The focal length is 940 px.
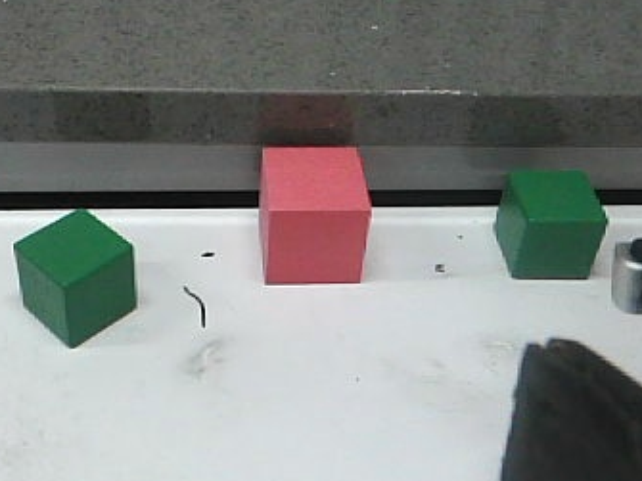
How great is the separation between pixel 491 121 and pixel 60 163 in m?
0.28

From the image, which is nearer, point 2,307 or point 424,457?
point 424,457

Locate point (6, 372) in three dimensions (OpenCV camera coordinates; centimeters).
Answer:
(-17.1, 7.2, 50.7)

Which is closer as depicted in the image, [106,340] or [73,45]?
[106,340]

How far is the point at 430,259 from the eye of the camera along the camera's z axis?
0.60 metres

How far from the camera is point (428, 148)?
24.01 inches

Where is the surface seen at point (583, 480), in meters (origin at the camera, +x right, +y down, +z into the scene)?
(0.026, 0.024, 0.100)

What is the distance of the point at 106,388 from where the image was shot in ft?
1.66

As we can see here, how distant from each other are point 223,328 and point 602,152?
0.903 ft

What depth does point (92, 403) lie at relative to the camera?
1.632 feet

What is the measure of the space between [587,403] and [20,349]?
1.532 ft

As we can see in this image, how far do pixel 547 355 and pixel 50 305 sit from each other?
1.453ft

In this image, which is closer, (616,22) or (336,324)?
(336,324)

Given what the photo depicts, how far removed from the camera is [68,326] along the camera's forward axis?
51.2cm

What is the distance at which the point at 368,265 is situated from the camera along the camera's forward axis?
0.59m

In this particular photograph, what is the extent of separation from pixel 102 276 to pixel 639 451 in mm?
447

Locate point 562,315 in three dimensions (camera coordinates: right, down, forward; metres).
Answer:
(0.143, 0.044, 0.578)

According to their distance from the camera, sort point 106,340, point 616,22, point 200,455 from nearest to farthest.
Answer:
point 200,455, point 106,340, point 616,22

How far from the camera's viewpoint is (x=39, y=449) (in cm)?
47.4

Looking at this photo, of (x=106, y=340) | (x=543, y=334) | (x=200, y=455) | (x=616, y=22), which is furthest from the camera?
(x=616, y=22)

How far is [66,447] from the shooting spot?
0.48 m

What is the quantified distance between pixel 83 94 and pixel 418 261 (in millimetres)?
233

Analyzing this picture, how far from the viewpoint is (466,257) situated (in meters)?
0.61
